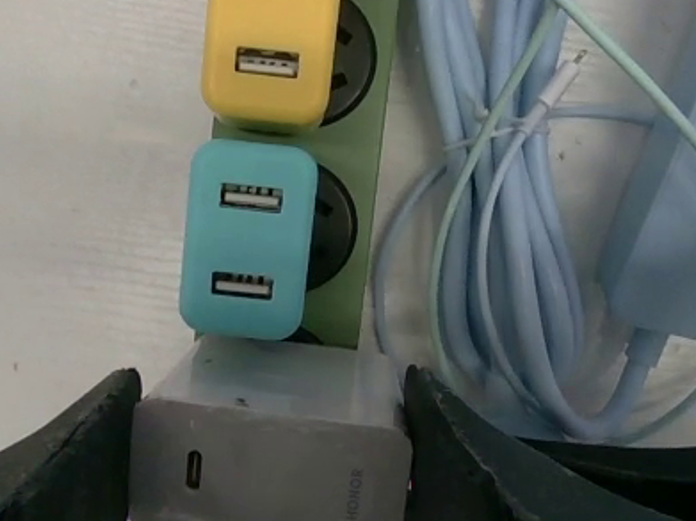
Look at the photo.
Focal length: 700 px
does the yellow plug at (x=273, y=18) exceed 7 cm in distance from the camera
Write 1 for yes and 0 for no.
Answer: 1
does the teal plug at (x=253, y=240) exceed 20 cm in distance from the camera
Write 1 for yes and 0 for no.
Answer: 0
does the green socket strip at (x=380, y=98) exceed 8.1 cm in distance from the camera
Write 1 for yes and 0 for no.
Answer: 1
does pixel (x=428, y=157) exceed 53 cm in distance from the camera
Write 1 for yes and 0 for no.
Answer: 0
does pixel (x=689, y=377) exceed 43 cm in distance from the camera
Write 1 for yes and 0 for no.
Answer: 0
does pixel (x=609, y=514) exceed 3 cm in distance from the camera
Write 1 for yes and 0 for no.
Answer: 1
